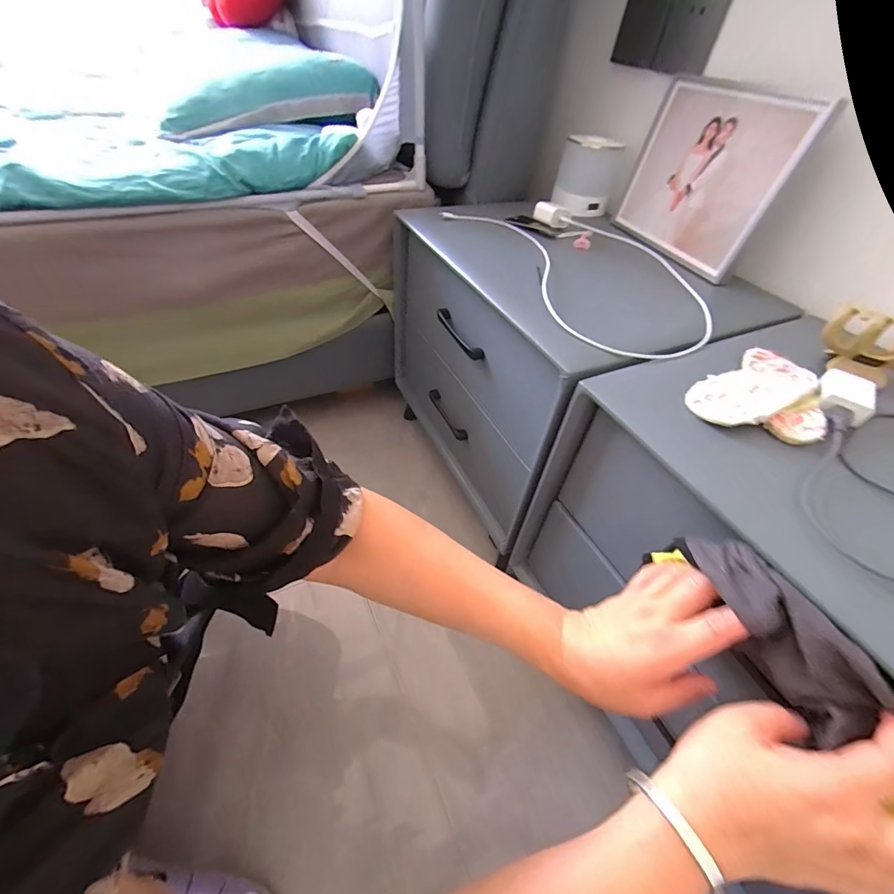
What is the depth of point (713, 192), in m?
0.557
